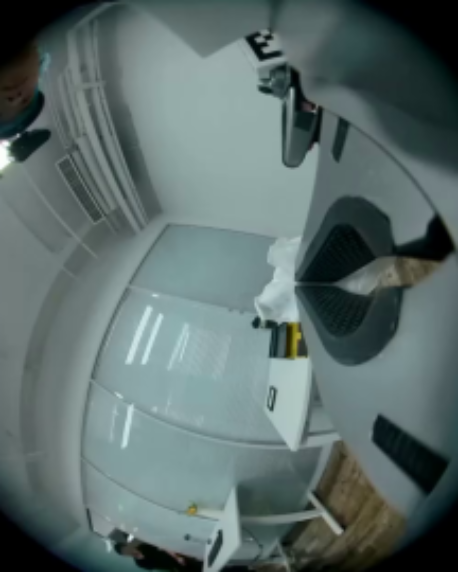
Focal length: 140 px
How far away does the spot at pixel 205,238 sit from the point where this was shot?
around 5.4 feet

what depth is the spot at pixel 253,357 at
around 3.4 feet

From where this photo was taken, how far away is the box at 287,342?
around 2.3 feet

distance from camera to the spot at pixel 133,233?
around 5.7 feet

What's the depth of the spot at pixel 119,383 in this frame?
around 2.9 feet

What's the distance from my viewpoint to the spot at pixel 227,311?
around 4.0 feet

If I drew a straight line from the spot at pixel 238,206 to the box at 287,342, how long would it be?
around 4.9 feet

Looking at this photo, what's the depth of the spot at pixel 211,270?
around 4.7 feet

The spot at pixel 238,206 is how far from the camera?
around 4.9 feet

